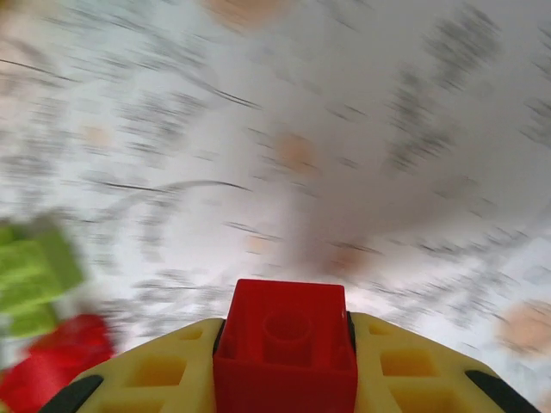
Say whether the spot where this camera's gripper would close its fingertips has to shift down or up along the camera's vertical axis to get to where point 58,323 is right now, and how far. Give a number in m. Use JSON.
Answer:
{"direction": "down", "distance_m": 0.030}

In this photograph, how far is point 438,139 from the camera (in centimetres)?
11.2

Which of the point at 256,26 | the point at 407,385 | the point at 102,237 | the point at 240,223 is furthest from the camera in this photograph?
the point at 102,237

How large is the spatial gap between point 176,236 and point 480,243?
0.123 meters

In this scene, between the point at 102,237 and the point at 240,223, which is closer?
the point at 240,223

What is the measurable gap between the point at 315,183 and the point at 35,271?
0.457ft

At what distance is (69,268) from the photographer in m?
0.168

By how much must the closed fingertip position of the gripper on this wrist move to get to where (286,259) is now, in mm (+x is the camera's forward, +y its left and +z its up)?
(47, -2, 14)

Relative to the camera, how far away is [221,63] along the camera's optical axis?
0.414 feet

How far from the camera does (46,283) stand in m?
0.160

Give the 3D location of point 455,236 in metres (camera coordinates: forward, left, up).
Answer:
(0.118, -0.063, -0.011)

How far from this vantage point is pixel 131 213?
157 mm

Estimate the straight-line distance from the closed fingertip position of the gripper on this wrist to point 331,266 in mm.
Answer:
48

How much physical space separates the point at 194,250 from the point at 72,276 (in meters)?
0.070

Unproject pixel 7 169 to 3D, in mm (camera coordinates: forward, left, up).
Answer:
(174, 142, 19)

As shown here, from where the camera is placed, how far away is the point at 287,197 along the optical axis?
13.3 cm

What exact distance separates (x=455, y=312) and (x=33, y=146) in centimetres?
20.4

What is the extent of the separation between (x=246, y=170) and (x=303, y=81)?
4.0 cm

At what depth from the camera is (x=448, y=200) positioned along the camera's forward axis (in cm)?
11.5

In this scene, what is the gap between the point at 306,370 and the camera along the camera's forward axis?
0.209 feet

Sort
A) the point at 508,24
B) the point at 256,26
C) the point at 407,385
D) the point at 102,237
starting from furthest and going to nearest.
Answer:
the point at 102,237 → the point at 256,26 → the point at 508,24 → the point at 407,385

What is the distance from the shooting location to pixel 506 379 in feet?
0.412

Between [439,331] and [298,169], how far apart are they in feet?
0.272

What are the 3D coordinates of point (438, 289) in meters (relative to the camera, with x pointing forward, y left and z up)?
(0.124, -0.060, -0.031)

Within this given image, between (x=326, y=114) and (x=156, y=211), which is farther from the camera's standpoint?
(x=156, y=211)

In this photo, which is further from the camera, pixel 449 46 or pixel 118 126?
pixel 118 126

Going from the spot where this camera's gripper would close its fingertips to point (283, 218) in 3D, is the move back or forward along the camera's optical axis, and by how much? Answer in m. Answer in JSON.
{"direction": "forward", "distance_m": 0.042}
